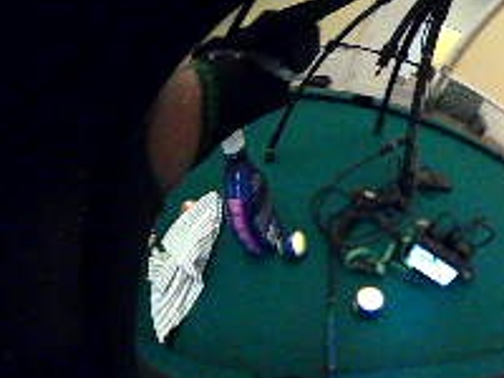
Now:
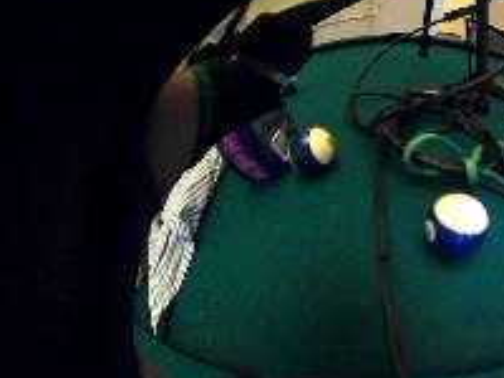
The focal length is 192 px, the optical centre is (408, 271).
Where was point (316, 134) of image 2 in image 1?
[296, 238]
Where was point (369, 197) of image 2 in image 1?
[322, 279]
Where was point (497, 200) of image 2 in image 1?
[399, 281]
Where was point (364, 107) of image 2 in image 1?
[323, 207]
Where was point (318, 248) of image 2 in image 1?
[293, 307]
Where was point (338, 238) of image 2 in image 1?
[305, 303]
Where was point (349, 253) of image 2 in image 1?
[310, 312]
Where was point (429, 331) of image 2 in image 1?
[351, 354]
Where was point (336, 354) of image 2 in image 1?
[303, 365]
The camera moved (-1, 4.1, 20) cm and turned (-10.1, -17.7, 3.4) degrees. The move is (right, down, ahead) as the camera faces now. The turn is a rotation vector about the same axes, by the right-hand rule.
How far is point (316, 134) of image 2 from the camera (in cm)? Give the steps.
In image 1: (296, 238)
Lens distortion: too large to triangulate
Estimated depth: about 18.0 cm
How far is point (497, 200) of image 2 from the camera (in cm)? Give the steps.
In image 1: (399, 281)
Lens distortion: too large to triangulate
Estimated depth: about 22.6 cm
